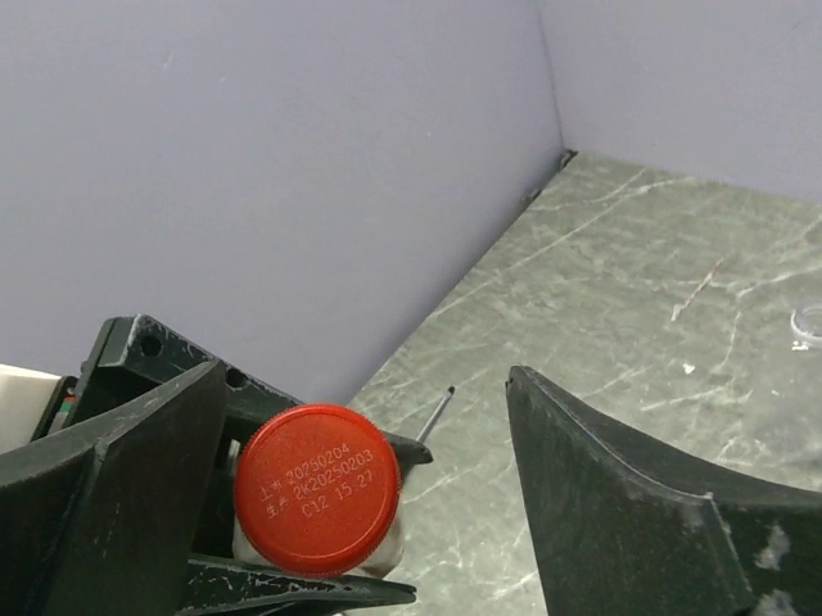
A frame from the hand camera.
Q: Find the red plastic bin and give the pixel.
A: Can't see any red plastic bin.
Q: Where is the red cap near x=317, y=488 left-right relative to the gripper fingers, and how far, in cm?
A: left 1.0
